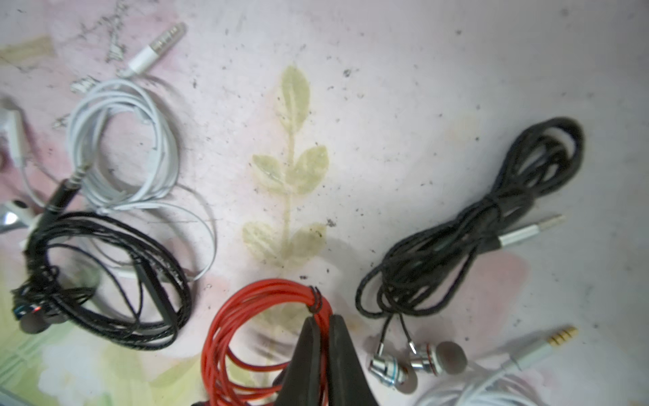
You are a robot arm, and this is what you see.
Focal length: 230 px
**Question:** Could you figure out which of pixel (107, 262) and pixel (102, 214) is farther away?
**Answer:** Pixel (107, 262)

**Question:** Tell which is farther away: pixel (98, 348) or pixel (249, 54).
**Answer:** Pixel (98, 348)

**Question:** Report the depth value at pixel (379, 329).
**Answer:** 0.111 m

